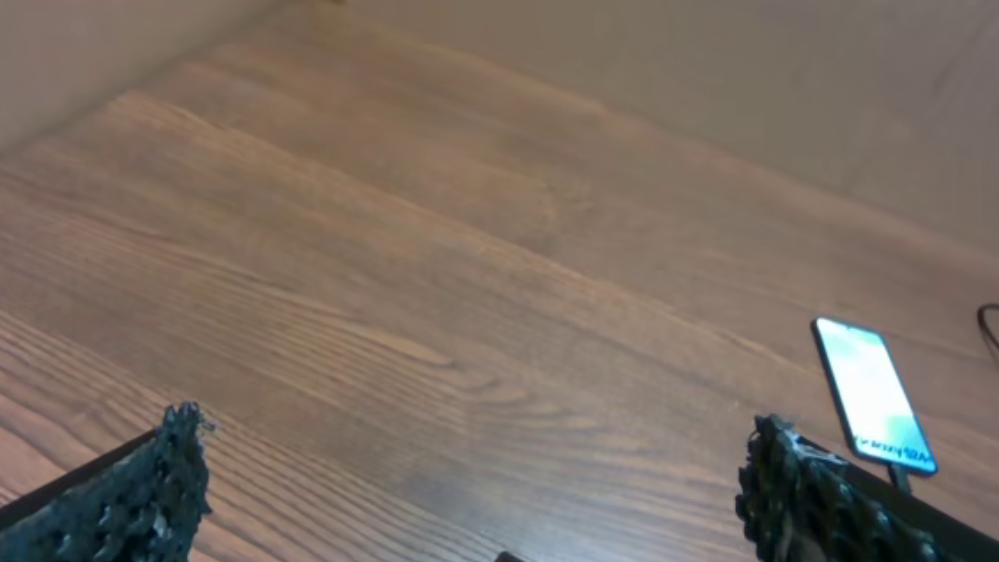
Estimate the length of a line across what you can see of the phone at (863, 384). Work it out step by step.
True size ≈ 16.0 cm
Endpoints: (836, 319), (898, 466)
Size in the image = √((898 - 836)² + (466 - 319)²) = 160 px
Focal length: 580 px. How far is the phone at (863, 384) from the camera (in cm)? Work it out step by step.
Distance from the camera = focal length × true size / size in the image = 580 × 16.0 / 160 = 58.0 cm
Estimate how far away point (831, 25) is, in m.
0.71
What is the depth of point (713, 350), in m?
0.55
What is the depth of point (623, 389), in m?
0.49
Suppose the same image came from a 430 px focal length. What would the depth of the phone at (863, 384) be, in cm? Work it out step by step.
Distance from the camera = focal length × true size / size in the image = 430 × 16.0 / 160 = 43.0 cm
